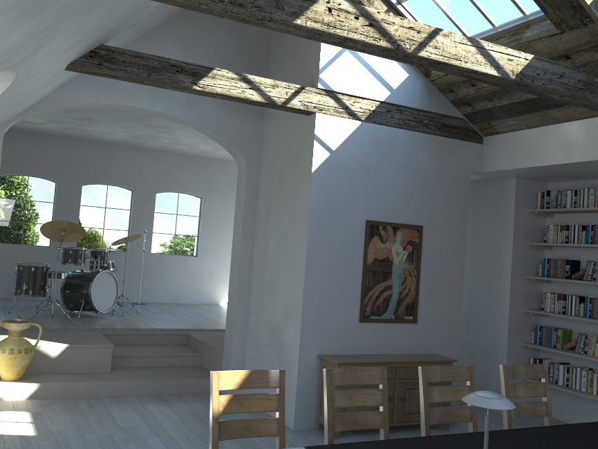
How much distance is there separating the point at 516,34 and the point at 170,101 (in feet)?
11.7

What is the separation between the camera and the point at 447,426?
6.39 m

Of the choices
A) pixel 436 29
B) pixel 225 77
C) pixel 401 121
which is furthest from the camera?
pixel 401 121

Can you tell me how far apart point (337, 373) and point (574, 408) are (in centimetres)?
440

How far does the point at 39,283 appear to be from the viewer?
8648mm

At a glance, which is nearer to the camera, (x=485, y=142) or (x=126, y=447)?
(x=126, y=447)

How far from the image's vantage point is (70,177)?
435 inches

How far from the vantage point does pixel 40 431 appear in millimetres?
5266

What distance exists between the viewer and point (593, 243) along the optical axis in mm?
6759

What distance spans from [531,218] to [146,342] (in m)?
5.16

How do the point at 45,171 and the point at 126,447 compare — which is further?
the point at 45,171

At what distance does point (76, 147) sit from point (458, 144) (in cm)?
721

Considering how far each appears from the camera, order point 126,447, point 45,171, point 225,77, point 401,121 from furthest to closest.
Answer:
1. point 45,171
2. point 401,121
3. point 225,77
4. point 126,447

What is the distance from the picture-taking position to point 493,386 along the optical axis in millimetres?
7371

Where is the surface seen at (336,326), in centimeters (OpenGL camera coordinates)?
(37, -101, -615)

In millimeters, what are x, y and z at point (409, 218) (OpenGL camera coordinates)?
(1180, 67, -6586)

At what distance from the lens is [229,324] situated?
7119 mm

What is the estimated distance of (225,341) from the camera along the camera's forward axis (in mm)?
7188

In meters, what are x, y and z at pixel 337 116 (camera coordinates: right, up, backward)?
(0.38, 1.09, -6.20)

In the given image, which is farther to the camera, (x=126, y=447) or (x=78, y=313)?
(x=78, y=313)

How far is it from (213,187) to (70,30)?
8.61 metres

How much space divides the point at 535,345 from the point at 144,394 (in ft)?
14.7

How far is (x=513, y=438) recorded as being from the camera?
357 centimetres
